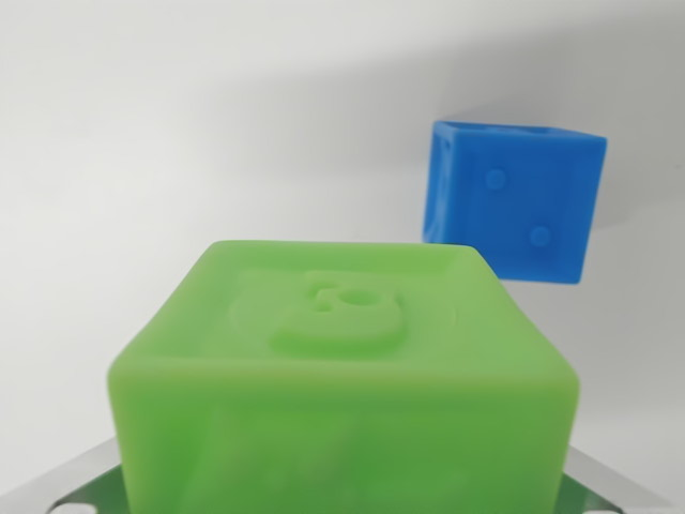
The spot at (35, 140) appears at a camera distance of 23.9 cm.
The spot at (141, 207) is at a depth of 24.8 cm.
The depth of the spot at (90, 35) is 22.7 cm.
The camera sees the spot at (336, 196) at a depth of 24.6 cm.
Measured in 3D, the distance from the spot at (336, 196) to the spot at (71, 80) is 12.3 cm.
